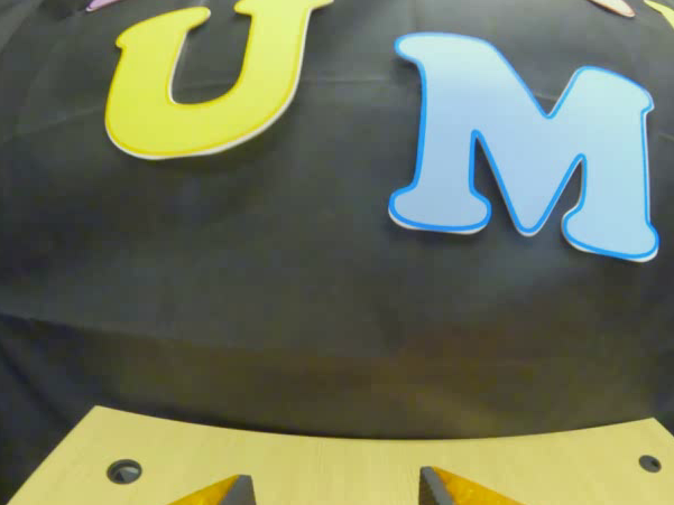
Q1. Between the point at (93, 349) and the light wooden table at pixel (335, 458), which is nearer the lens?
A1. the point at (93, 349)

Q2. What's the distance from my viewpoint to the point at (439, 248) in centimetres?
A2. 28.0 centimeters

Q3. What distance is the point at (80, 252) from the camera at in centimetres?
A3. 28.2 centimeters

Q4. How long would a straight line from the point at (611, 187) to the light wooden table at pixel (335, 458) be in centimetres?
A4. 47.4 centimeters

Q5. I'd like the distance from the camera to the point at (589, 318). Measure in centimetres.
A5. 29.0 centimeters

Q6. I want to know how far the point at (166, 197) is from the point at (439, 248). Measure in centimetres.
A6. 22.8 centimeters

